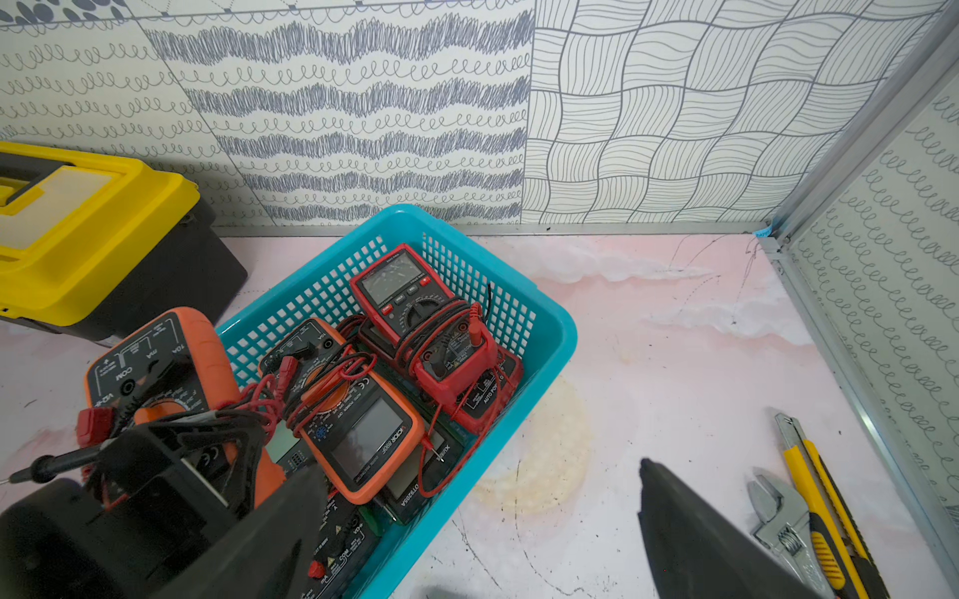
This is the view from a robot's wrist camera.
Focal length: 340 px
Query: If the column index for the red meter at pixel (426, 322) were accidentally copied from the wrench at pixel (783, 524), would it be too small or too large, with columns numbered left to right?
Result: Too large.
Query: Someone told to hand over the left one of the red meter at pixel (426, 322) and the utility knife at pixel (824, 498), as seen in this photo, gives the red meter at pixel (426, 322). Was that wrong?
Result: No.
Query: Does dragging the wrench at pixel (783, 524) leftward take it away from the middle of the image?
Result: No.
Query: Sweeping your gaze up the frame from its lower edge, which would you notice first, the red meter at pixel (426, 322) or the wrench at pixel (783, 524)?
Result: The wrench.
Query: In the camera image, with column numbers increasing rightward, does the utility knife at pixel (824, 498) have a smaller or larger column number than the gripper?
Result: Larger.
